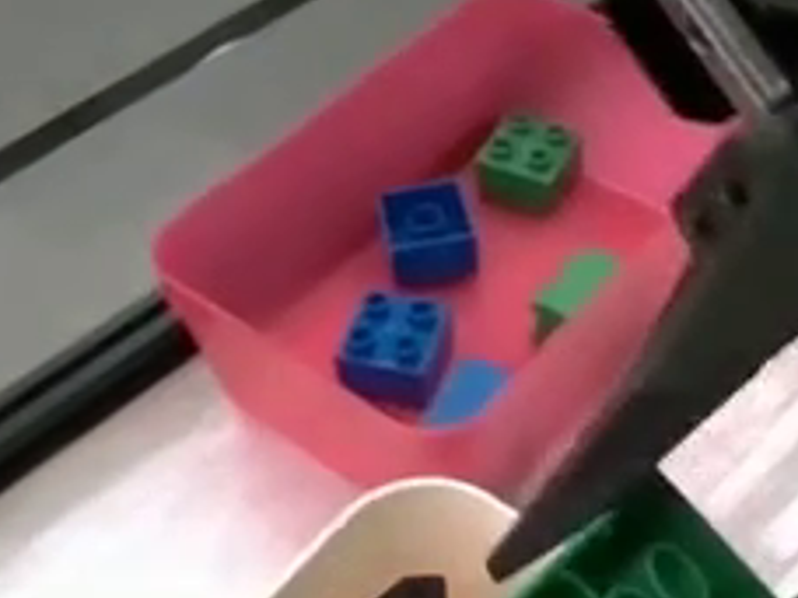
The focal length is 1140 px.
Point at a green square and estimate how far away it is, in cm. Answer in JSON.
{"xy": [530, 155], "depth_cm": 43.0}
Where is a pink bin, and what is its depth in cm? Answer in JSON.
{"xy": [295, 204], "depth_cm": 38.7}
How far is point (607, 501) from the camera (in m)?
0.18
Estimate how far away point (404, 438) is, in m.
0.31
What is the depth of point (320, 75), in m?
1.88
